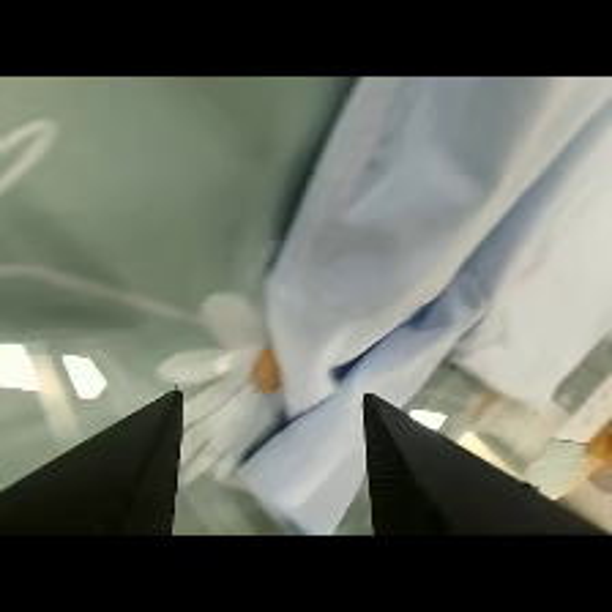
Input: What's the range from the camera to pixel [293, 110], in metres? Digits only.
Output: 0.164
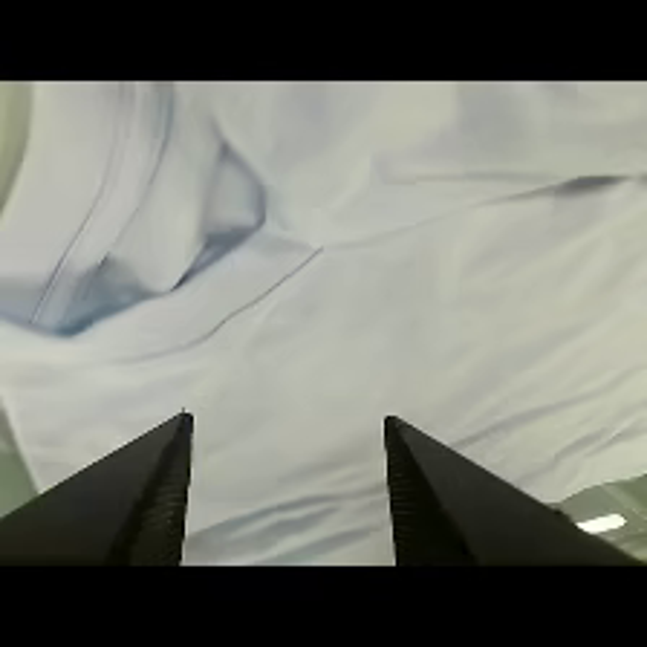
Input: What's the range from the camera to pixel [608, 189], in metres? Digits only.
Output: 0.282
